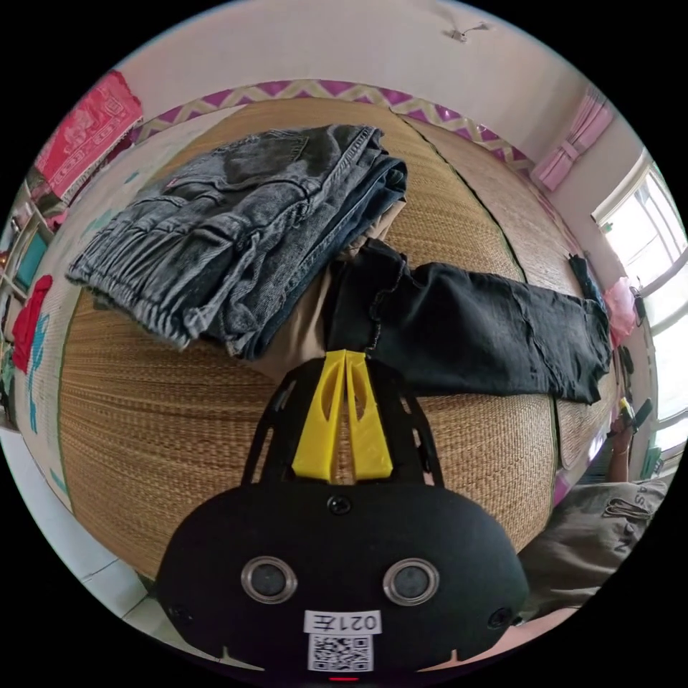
Input: If I'm looking through this camera, how far away is the surface at (409, 375)?
Output: 21 cm from the camera.
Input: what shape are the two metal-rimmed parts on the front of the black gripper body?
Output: round
Input: how far away is the surface at (317, 282) from the camera in this shot
Output: Roughly 21 cm.
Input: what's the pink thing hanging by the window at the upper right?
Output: a tied-back curtain
Input: At what distance from the camera does the woven mat located at (179, 430) appear?
Output: 18 cm, roughly.
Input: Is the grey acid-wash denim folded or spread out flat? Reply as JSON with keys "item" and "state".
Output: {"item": "grey acid-wash denim", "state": "folded"}
